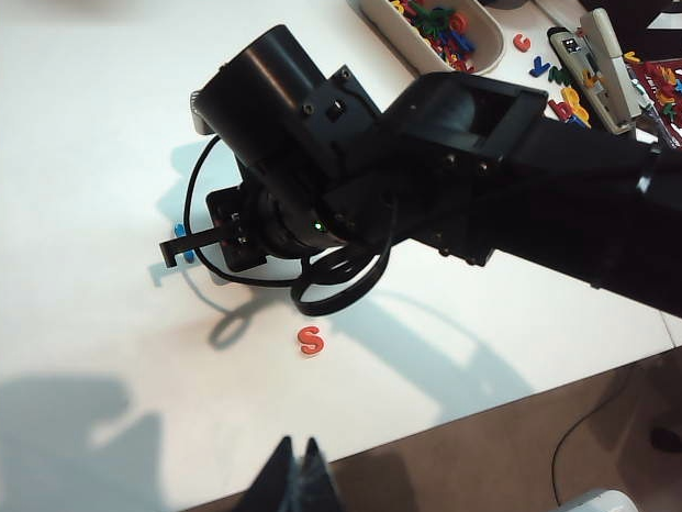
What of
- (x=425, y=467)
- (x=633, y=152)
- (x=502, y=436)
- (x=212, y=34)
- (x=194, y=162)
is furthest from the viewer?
(x=502, y=436)

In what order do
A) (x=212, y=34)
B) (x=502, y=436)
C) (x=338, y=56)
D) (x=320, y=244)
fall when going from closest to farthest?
(x=320, y=244)
(x=212, y=34)
(x=338, y=56)
(x=502, y=436)

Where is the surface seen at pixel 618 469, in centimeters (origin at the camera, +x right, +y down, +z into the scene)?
(77.3, 59.5, 138.4)

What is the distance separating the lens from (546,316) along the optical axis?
0.522 m

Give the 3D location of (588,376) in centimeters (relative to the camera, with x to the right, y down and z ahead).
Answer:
(25.4, 12.4, 51.3)

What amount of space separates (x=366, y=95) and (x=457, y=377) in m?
0.308

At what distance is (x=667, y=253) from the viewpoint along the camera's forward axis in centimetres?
16.3

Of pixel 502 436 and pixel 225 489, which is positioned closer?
pixel 225 489

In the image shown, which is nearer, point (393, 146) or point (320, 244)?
point (393, 146)

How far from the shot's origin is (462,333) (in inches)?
18.99

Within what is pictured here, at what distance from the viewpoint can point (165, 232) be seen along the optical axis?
422 mm

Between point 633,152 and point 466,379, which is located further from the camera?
point 466,379

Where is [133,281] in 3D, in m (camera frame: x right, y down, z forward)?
(-0.165, 0.021, 0.400)

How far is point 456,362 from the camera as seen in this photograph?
470 millimetres

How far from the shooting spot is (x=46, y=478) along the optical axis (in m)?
0.339

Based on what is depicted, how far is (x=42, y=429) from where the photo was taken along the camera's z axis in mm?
348

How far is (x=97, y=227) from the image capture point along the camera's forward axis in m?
0.405

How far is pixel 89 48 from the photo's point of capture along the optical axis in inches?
17.91

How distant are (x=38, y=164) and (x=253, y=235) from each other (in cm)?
20.1

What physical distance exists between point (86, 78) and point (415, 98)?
0.360m

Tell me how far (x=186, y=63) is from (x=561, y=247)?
42.0cm

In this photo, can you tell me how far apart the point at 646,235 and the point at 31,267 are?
0.398 m

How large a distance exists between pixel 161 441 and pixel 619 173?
344 millimetres
